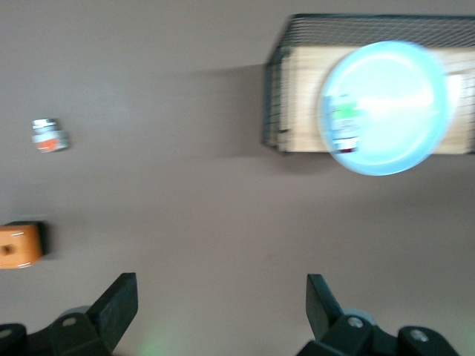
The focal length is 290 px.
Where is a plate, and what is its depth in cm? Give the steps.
Position in the image: (384, 107)
Edges: (375, 43), (392, 173)
Apparent span = √((392 − 375)² + (173 − 43)²) = 131 px
Actual span ≈ 18.5 cm
Distance = focal length × actual span ÷ apparent span = 290 × 18.5 ÷ 131 = 41.0 cm
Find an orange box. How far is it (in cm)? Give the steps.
Position in the image: (20, 239)
Edges: (21, 222), (21, 267)
Apparent span = 267 − 222 = 45 px
Actual span ≈ 8.7 cm
Distance = focal length × actual span ÷ apparent span = 290 × 8.7 ÷ 45 = 56.1 cm
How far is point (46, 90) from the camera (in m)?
0.559
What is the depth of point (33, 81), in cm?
55.5
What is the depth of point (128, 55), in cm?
54.8
